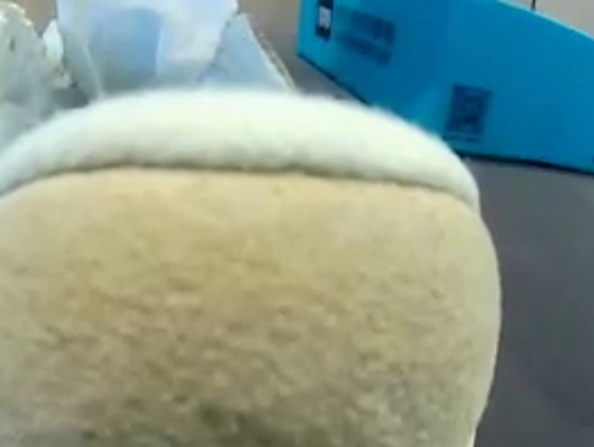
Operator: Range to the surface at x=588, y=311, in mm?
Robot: roughly 235 mm
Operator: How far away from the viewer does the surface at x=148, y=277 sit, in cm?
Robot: roughly 4 cm
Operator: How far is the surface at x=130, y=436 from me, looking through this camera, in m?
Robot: roughly 0.04 m
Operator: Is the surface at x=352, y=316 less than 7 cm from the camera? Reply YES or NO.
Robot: YES
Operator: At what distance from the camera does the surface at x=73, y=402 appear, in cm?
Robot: roughly 4 cm
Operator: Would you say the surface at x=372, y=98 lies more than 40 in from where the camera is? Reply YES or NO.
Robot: NO
